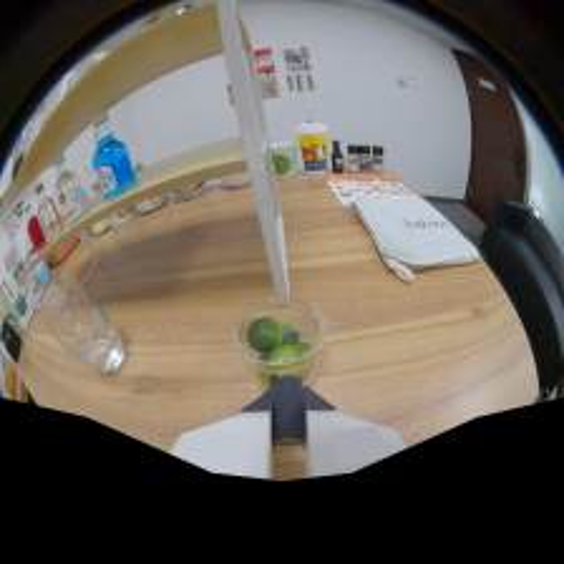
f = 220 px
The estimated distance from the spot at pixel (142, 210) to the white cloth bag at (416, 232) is 67.8 cm.
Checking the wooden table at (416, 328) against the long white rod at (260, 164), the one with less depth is the long white rod.
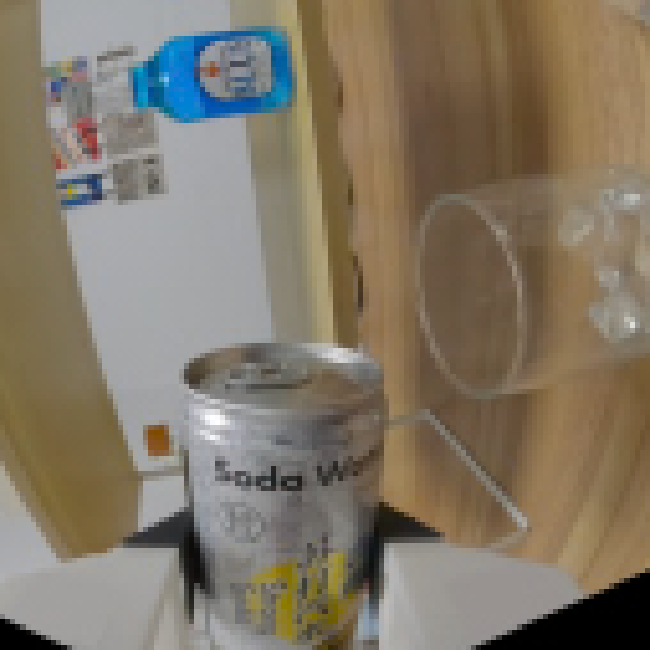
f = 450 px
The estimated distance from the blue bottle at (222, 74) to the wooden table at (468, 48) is 21.5 cm.
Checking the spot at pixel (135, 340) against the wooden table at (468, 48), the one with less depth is the wooden table at (468, 48).
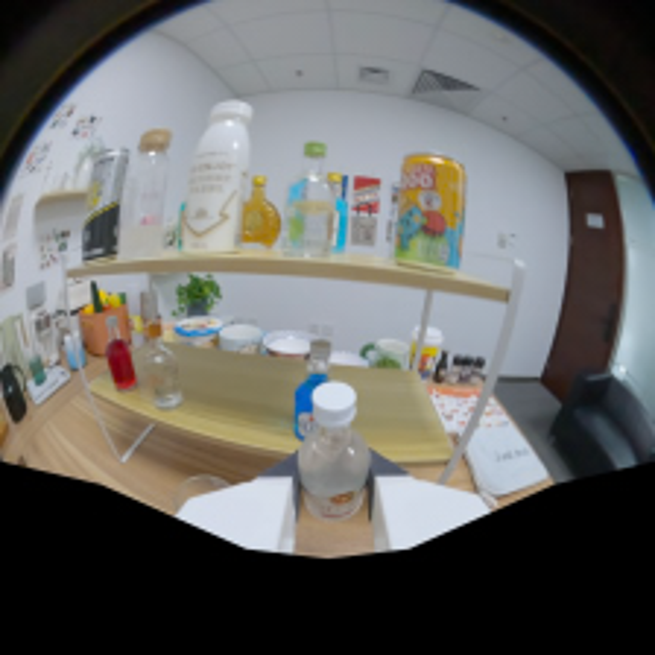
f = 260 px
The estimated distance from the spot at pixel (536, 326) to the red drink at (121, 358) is 297.1 cm.
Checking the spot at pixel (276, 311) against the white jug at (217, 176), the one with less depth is the white jug at (217, 176).
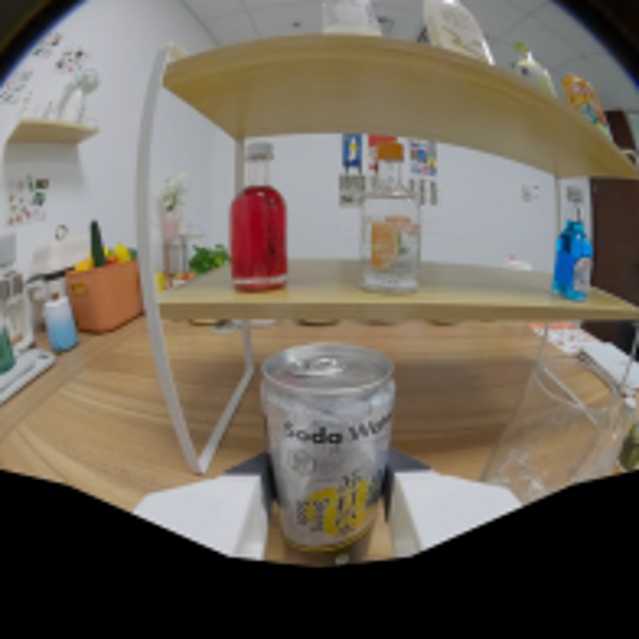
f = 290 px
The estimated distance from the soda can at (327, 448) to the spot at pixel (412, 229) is 13.1 cm.
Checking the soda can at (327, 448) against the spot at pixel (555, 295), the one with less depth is the soda can at (327, 448).
